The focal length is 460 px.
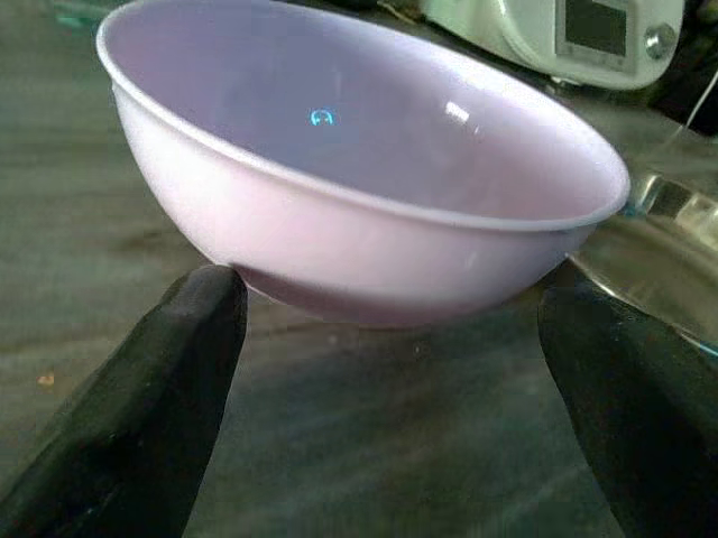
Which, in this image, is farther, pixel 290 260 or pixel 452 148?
pixel 452 148

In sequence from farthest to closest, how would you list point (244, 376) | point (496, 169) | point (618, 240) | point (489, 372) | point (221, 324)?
point (618, 240), point (496, 169), point (489, 372), point (244, 376), point (221, 324)

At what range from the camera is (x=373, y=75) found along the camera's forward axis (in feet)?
0.583

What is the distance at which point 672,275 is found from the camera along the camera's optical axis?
23.7 cm

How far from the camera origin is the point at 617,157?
139 millimetres

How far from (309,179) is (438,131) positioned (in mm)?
122

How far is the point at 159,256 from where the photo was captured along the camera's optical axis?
148mm

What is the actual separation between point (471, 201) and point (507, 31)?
14.74 inches

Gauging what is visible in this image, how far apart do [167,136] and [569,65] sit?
516 millimetres

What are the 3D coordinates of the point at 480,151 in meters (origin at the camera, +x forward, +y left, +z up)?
(0.177, -0.044, 0.046)

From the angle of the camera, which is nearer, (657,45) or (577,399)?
(577,399)

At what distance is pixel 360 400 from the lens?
0.127 m

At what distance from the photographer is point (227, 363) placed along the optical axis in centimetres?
8.5

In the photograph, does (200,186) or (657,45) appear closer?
(200,186)

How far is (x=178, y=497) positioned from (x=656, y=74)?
2.181 feet

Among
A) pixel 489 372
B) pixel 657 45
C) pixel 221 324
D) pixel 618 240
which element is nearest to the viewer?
pixel 221 324

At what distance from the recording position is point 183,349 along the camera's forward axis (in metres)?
0.067

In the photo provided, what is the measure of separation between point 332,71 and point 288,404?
0.406 feet

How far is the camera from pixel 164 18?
120 mm

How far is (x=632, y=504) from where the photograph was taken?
0.068m

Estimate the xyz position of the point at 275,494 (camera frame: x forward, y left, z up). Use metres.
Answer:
(0.102, 0.021, -0.051)

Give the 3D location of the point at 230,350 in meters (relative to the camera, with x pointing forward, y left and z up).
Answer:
(0.086, 0.026, -0.015)

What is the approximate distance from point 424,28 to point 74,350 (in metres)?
0.591
